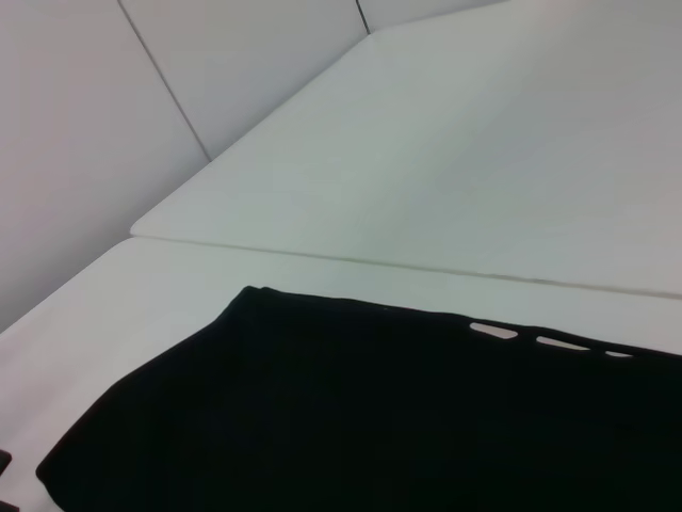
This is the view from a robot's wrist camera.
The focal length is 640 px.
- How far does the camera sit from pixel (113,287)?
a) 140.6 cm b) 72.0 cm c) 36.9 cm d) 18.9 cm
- b)
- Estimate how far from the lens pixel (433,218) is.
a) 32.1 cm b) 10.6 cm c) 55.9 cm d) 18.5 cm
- c)
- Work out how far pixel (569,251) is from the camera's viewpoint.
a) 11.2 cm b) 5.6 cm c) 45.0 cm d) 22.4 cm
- c)
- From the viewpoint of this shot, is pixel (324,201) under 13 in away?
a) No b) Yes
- a)
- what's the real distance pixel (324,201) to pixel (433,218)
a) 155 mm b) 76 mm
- a)
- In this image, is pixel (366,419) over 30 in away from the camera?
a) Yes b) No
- b)
